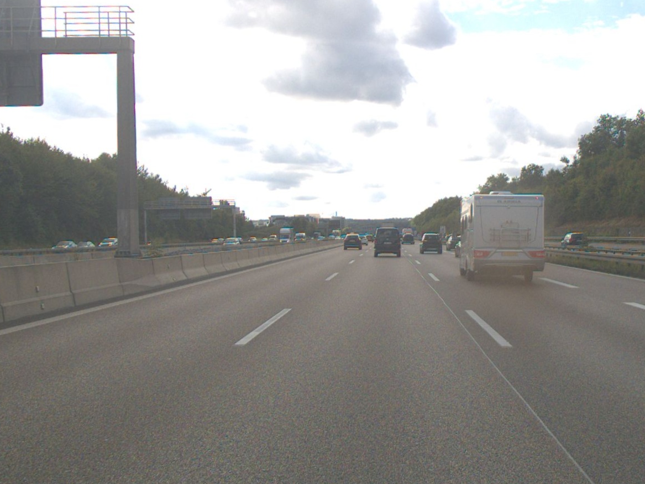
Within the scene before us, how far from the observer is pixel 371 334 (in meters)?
13.5

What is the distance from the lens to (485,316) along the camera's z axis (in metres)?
16.4

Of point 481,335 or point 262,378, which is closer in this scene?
point 262,378

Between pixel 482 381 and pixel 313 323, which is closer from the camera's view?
pixel 482 381

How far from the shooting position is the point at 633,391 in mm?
8389

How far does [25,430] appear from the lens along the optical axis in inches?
284

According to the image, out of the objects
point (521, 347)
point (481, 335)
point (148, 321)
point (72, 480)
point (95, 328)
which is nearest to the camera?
point (72, 480)

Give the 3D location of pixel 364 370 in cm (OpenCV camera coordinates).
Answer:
(47, 137, 994)

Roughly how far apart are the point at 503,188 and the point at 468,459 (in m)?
23.3

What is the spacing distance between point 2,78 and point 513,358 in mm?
26428

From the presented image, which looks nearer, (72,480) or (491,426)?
(72,480)

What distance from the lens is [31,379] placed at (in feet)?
31.4

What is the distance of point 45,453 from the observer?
6.38 m

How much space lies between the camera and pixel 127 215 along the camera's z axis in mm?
31484

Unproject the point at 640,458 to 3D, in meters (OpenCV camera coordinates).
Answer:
(2.18, 1.42, 5.97)

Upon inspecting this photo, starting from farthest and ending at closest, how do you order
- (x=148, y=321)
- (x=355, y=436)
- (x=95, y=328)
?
(x=148, y=321)
(x=95, y=328)
(x=355, y=436)

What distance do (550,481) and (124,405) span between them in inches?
163

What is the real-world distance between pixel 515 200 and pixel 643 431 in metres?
20.6

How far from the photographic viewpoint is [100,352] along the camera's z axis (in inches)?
467

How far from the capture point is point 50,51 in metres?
32.1

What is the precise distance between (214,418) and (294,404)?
36.0 inches

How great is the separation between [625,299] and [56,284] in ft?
41.3

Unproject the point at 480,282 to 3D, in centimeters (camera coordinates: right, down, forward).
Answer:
(493, 121, 2758)
